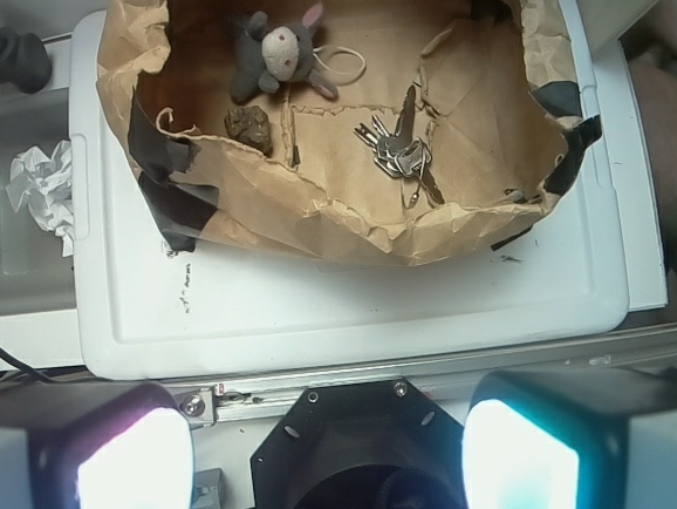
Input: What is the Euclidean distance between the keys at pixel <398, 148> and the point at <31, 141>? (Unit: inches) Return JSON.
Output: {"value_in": 12.3}
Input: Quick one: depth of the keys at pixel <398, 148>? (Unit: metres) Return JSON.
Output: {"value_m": 0.293}
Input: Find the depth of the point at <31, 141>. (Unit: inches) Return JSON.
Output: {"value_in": 12.0}
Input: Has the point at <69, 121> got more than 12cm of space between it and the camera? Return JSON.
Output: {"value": true}
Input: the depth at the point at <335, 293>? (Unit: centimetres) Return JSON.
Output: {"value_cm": 28.0}
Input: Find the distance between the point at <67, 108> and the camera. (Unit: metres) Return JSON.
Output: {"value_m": 0.305}
